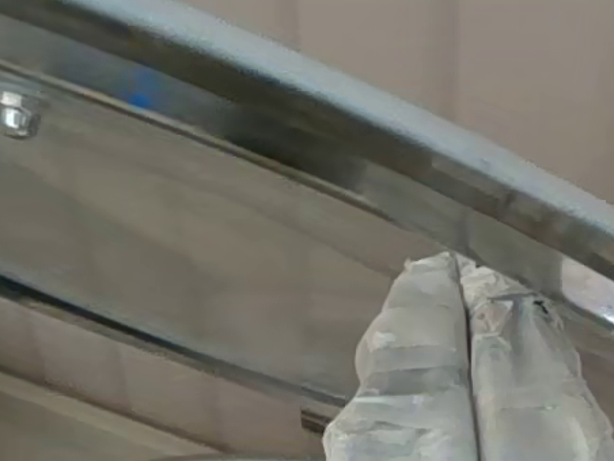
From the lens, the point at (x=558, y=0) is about 0.311 meters away.
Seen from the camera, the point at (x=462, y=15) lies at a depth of 0.336 meters.
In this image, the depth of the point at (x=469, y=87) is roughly 0.348 meters.
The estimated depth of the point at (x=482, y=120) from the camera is 0.351 meters.
